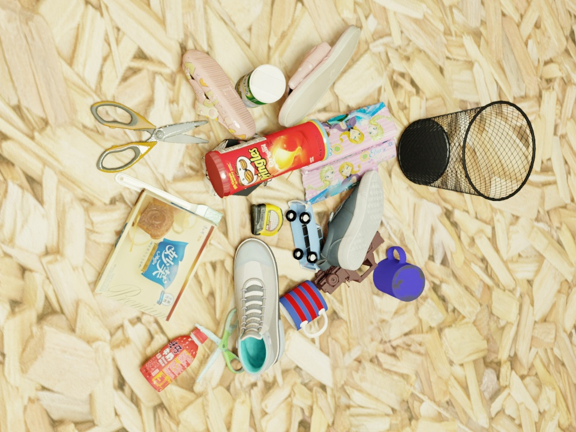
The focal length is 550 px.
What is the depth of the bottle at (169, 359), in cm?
106.6
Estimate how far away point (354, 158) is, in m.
1.099
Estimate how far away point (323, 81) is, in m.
1.031
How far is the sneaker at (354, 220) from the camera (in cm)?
112.2
